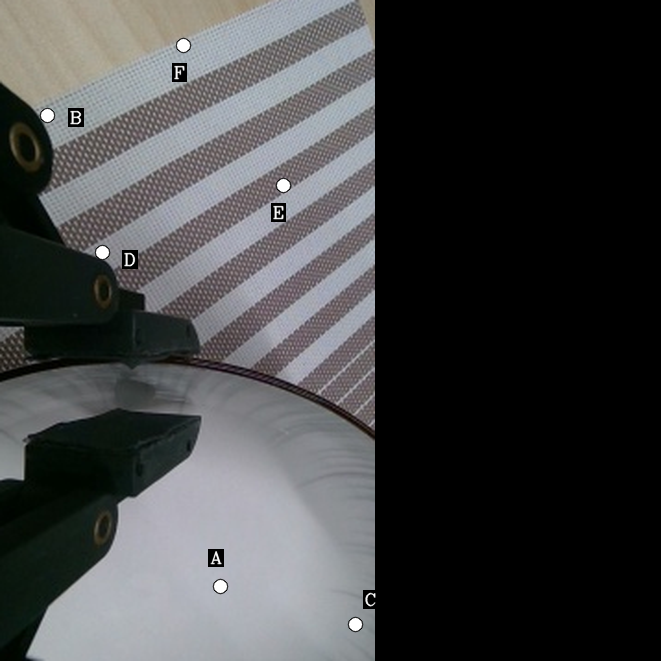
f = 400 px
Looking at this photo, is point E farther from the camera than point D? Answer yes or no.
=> Yes
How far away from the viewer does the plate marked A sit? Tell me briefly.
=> It's about 14.7 cm away.
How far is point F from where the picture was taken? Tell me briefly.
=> 16.3 cm from the camera.
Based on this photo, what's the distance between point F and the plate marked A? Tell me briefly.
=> It's about 21.1 cm.
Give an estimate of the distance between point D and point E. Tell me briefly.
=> ~9.0 cm
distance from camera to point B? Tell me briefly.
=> Its depth is about 14.2 cm.
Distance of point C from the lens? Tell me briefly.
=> 12.9 cm, roughly.
